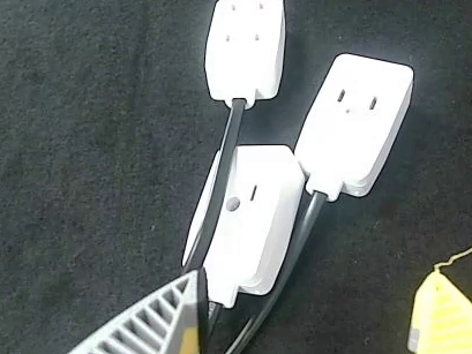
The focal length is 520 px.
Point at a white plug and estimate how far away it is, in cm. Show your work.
Pixel: (244, 63)
Endpoints: (205, 51), (283, 51)
Size in the image = 283 - 205 = 78 px
Real size ≈ 3.0 cm
Distance from the camera = focal length * real size / size in the image = 520 * 3.0 / 78 = 20.0 cm
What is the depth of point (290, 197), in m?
0.174
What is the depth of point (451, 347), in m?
0.103
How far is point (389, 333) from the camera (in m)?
0.165
